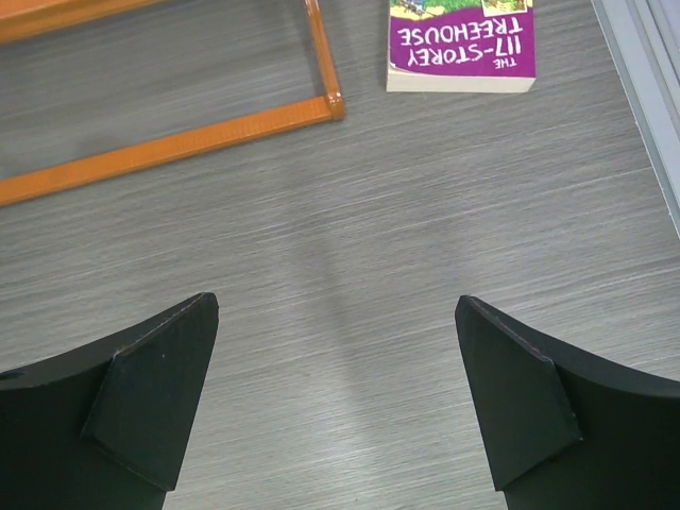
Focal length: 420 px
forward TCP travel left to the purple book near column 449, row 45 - 29.3cm.
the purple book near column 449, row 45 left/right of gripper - Right.
